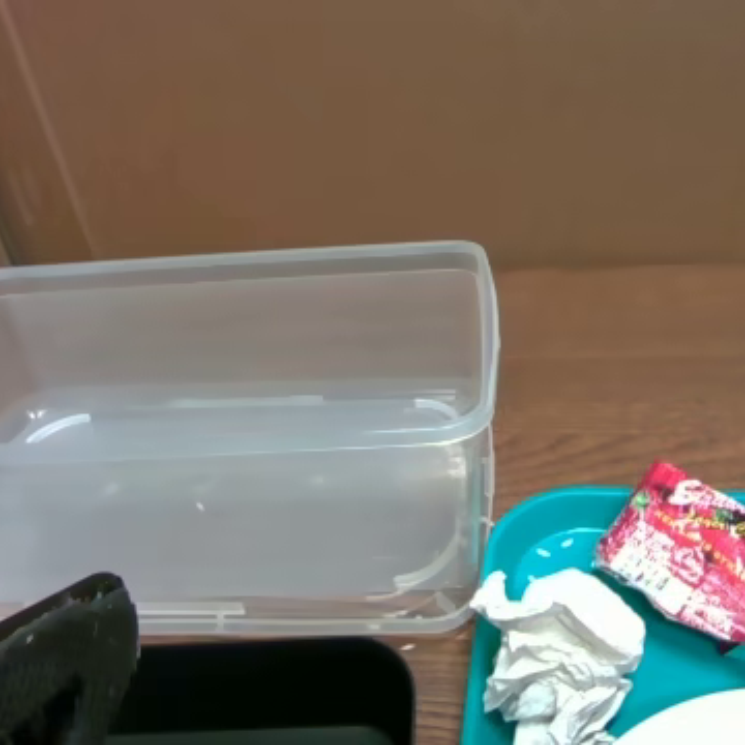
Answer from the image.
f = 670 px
From the camera's view, which side of the crinkled red snack wrapper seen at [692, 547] faces away from the white tissue, right or left, so a sideways reach there won't hit the white tissue? Answer: right
If the goal is to get the crinkled red snack wrapper nearer the photo's vertical midline, should I tap its left or right side? Answer: right
